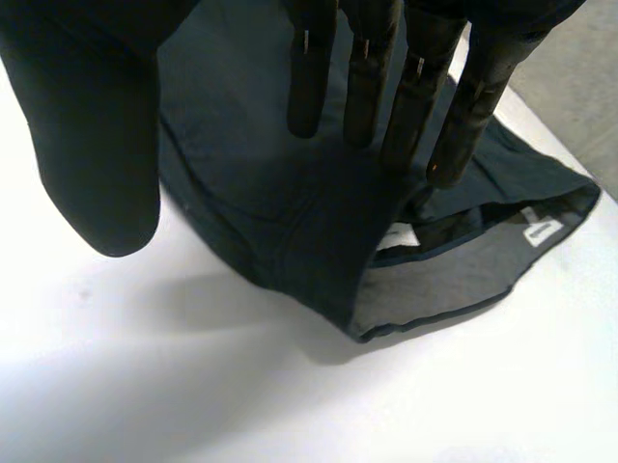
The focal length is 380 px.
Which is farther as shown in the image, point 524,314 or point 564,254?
point 564,254

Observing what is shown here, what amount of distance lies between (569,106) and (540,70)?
9.0 centimetres

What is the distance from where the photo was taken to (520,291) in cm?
28.1

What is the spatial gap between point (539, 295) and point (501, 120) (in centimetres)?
36.7

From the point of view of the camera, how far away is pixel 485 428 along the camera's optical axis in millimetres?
186

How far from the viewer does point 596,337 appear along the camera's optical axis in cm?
29.4

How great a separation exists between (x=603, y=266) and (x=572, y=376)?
0.208 meters

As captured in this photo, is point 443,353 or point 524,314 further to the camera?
point 524,314

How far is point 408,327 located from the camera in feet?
0.658

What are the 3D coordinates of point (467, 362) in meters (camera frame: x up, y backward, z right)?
(-0.074, -0.208, 0.089)

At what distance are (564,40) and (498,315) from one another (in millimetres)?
644

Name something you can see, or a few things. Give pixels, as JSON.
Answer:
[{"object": "cloth", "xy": [319, 241]}, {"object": "grey waistband", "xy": [453, 285]}]

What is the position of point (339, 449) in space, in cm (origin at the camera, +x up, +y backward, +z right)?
(-8.6, -14.8, 1.3)

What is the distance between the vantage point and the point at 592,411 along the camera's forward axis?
0.236 metres

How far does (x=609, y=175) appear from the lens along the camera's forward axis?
60.0cm

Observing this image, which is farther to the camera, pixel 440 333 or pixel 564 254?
pixel 564 254

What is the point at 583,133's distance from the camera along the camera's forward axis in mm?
630

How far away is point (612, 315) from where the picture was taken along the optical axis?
1.085 feet
